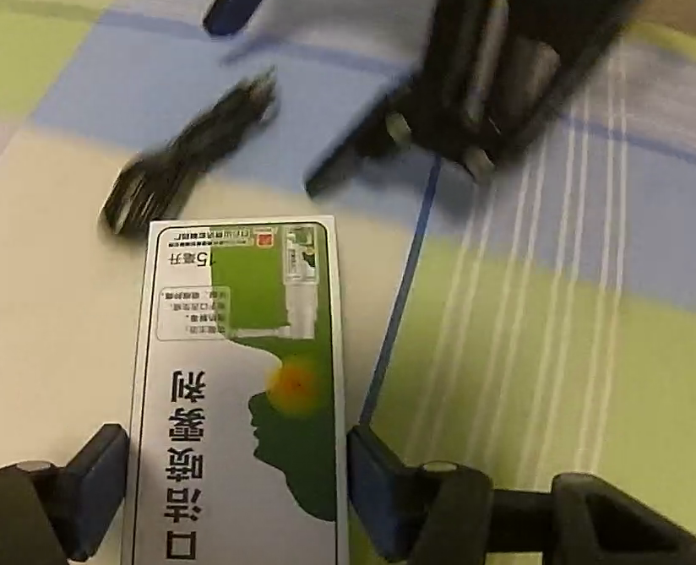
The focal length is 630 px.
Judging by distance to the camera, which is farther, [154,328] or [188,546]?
[154,328]

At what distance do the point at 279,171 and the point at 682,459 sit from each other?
0.565 ft

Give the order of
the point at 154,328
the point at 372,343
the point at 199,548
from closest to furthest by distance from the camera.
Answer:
the point at 199,548
the point at 154,328
the point at 372,343

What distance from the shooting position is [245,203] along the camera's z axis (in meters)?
0.22

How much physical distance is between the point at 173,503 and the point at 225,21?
0.576ft

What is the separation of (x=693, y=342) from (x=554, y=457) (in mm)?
69

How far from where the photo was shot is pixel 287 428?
146 millimetres

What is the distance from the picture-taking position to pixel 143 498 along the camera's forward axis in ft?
0.44

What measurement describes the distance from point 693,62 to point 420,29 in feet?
0.47

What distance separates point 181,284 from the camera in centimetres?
16.3

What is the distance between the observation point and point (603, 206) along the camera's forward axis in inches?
8.81

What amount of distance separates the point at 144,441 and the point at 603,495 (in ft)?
0.34

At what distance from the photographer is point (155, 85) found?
24.8cm

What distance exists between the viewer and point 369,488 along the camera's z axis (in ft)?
0.41

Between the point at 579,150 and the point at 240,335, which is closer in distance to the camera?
the point at 240,335

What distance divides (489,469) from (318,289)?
0.07 metres

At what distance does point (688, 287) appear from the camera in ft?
0.68

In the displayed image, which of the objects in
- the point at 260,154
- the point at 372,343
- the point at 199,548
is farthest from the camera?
the point at 260,154

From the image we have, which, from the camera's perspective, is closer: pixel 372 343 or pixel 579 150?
pixel 372 343

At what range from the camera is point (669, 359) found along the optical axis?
0.639 feet

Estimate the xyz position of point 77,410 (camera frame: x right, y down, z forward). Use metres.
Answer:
(-0.083, 0.040, 0.181)

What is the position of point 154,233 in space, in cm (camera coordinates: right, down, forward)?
(-5.4, -1.4, 17.2)

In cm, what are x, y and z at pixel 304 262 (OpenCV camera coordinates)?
(-1.2, -0.6, 17.1)
